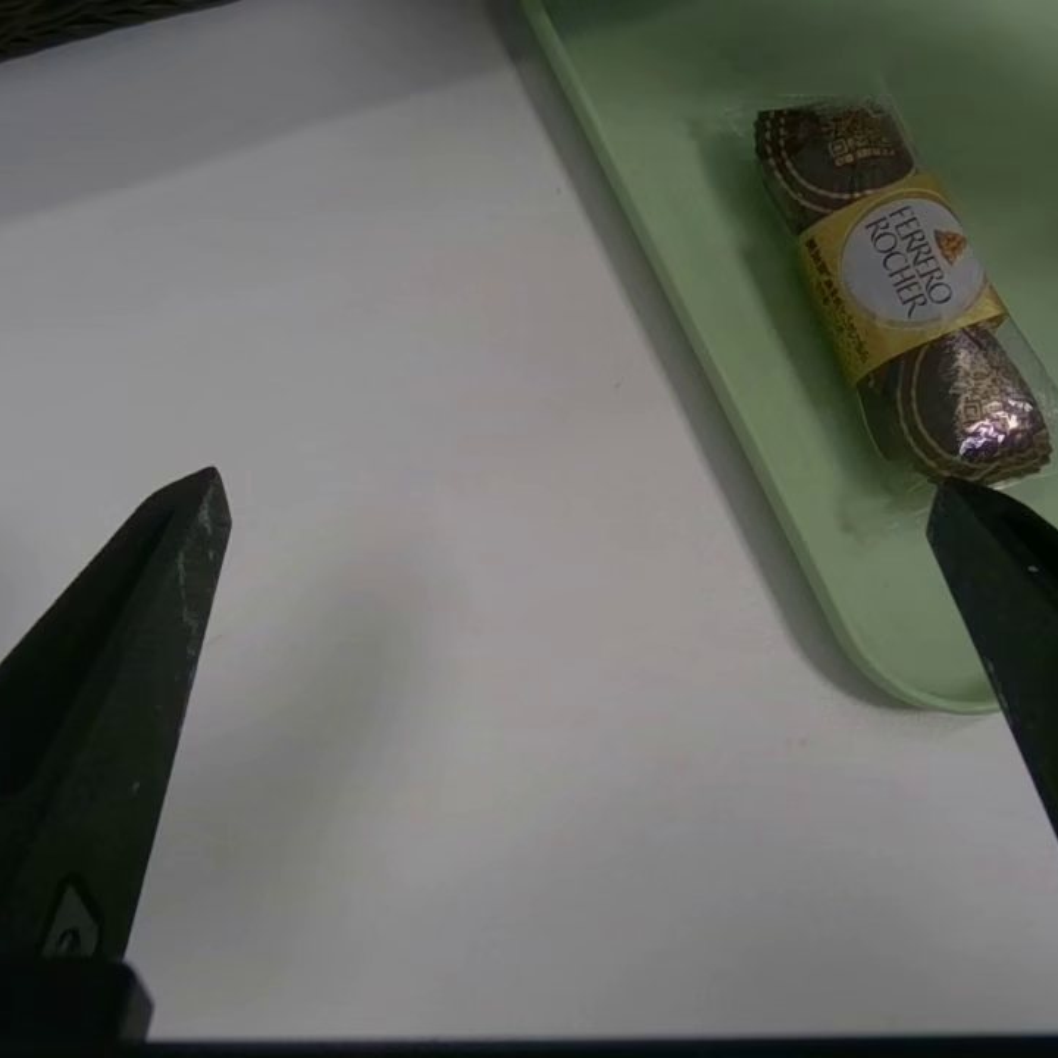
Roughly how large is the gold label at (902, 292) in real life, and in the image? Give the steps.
Physical span ≈ 4.2 cm
Edges: (861, 200), (926, 343)
Span in pixels = √((926 − 861)² + (343 − 200)²) = 157 px
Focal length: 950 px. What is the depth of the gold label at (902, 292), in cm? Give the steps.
Depth = focal length × physical span ÷ span in pixels = 950 × 4.2 ÷ 157 = 25.4 cm
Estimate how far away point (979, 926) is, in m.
0.234
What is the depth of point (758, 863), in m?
0.233
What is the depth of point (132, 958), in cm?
21.4
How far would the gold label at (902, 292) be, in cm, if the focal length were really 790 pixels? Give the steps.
Depth = focal length × physical span ÷ span in pixels = 790 × 4.2 ÷ 157 = 21.1 cm
